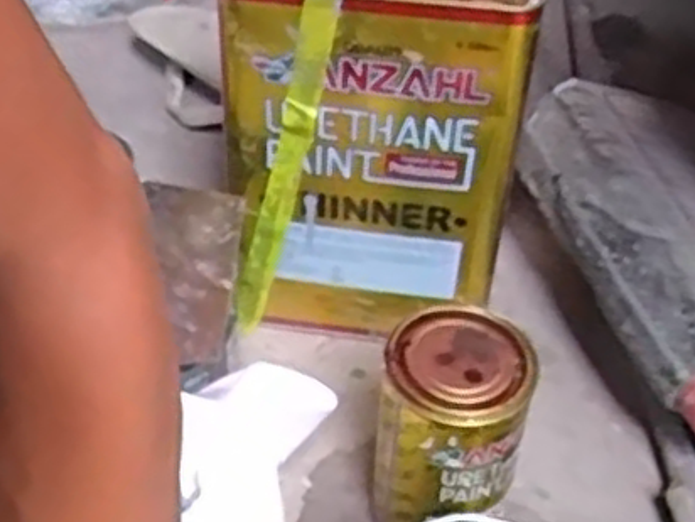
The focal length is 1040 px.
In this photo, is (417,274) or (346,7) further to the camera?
(417,274)

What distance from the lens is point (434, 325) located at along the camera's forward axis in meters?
0.500

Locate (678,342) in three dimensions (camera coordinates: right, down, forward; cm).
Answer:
(17.3, 4.2, 55.5)

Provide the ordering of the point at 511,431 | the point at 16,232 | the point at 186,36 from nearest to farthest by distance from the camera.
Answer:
the point at 16,232 < the point at 511,431 < the point at 186,36

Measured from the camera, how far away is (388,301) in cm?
63.6

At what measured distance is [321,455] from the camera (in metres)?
0.601

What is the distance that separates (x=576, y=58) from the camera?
0.918 metres

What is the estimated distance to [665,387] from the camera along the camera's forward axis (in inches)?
22.22

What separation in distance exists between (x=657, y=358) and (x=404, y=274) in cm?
14.8

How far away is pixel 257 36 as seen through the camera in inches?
20.40

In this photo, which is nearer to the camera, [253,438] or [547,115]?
[253,438]

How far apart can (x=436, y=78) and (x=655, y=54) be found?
414mm

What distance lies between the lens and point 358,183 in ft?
1.878

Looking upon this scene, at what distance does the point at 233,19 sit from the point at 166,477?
267mm

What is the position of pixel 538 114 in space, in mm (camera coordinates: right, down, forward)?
(124, -95, 672)

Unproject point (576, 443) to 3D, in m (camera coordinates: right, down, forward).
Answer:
(0.133, 0.106, 0.617)

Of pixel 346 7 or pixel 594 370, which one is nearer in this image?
pixel 346 7

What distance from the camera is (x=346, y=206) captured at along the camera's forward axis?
0.587 metres

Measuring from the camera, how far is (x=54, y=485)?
29.7cm

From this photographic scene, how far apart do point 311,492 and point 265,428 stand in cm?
7.5

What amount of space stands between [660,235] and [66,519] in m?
0.395

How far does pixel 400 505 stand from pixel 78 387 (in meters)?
0.271

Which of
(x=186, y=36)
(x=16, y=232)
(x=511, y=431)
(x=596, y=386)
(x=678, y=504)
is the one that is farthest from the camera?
(x=186, y=36)
